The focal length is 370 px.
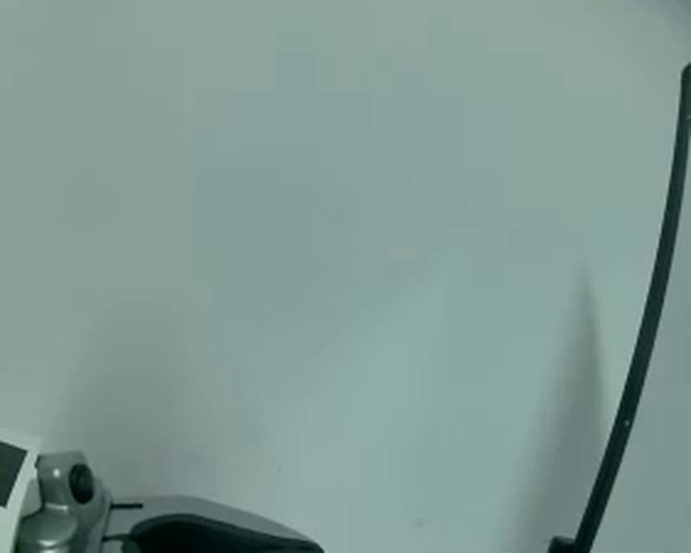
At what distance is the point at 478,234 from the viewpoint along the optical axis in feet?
1.778

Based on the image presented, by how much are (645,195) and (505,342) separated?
1.416 ft

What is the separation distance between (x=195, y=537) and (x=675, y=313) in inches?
14.03

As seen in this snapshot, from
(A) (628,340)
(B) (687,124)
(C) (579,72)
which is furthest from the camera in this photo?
(C) (579,72)

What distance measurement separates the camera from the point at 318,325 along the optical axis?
502 mm

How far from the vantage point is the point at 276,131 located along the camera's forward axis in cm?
57.7

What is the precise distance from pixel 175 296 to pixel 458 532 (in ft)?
1.662

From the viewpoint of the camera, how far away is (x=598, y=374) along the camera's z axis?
484 mm

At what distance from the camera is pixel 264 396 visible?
47.7 cm

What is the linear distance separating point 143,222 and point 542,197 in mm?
585

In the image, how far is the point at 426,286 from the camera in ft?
1.704

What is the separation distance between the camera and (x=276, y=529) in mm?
163

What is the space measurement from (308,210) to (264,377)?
23.1cm

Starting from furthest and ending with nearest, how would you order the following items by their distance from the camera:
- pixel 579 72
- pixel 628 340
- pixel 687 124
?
pixel 579 72, pixel 628 340, pixel 687 124

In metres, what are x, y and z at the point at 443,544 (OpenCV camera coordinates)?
(0.120, 0.370, 0.416)

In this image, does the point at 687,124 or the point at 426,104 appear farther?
the point at 426,104

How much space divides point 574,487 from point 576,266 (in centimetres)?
36.6

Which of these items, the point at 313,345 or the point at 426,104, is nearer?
the point at 313,345

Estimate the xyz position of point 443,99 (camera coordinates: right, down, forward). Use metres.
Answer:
(0.142, -0.293, 0.605)

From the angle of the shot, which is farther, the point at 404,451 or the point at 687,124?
the point at 404,451

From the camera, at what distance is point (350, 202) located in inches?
21.65

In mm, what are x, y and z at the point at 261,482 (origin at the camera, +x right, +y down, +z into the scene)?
(-122, 256, 446)

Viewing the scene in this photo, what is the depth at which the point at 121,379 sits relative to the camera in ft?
1.579
